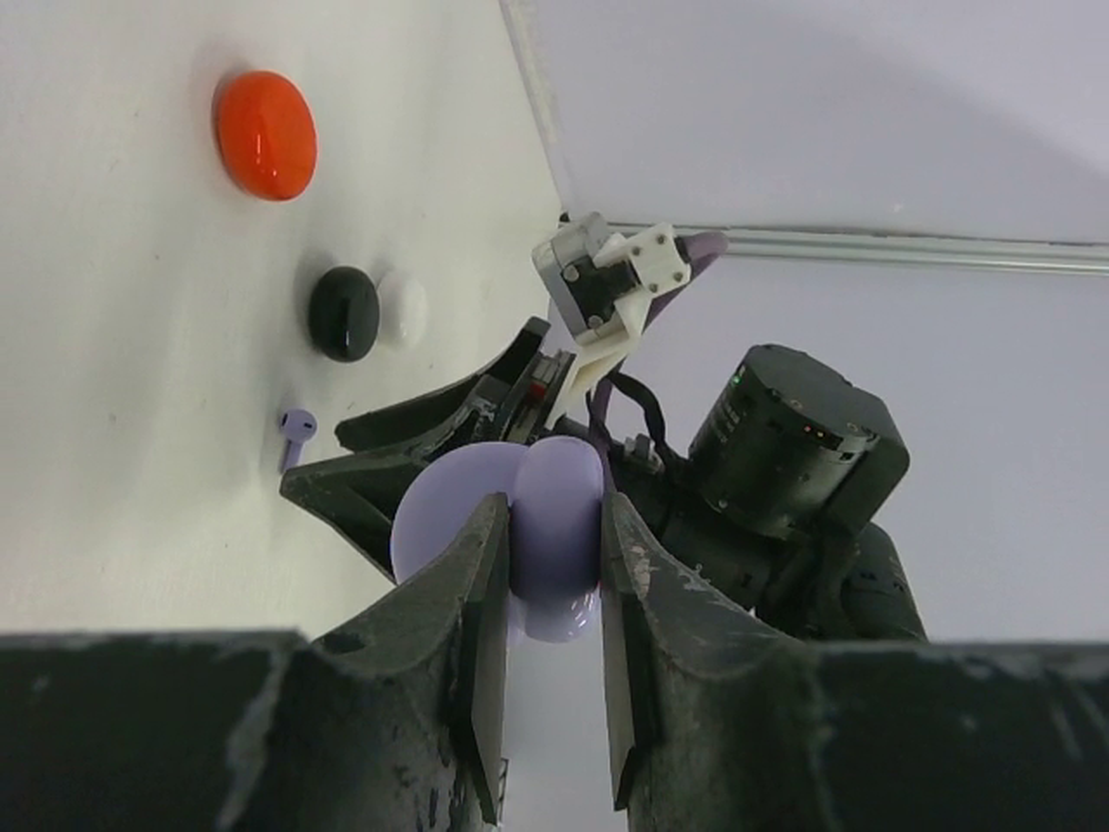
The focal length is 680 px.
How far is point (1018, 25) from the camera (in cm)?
55.9
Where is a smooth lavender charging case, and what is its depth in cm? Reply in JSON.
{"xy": [435, 522], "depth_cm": 15.9}
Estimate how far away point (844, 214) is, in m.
0.89
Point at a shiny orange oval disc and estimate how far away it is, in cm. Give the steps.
Location: (265, 132)
Edge pixels: (266, 71), (266, 198)
Size in the image = 198 - 71 = 127 px
True size ~ 4.8 cm
Distance from the camera = focal length * true size / size in the image = 680 * 4.8 / 127 = 25.7 cm
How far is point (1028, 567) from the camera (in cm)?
82.8
